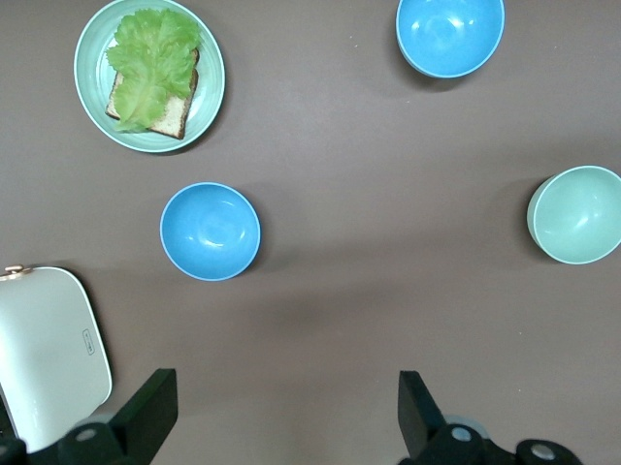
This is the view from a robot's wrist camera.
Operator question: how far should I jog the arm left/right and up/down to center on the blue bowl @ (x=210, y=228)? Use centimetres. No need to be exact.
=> left: 14 cm, up: 4 cm
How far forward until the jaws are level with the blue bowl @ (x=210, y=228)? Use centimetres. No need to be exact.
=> 39 cm
